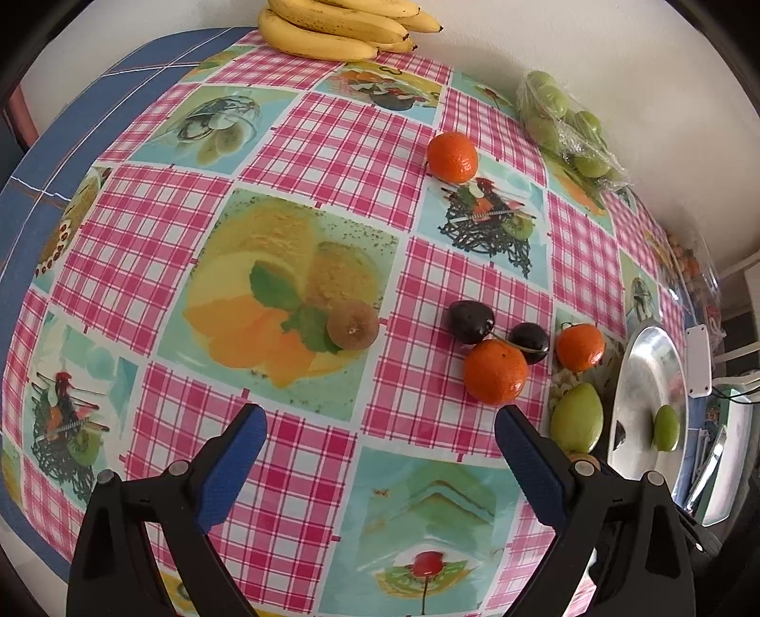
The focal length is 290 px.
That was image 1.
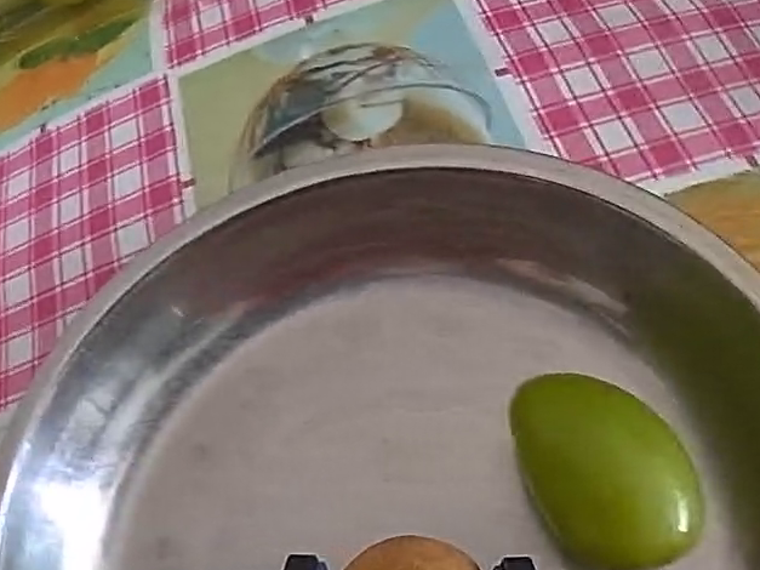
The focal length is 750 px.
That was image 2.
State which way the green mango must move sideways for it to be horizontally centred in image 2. left
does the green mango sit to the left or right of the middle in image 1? right
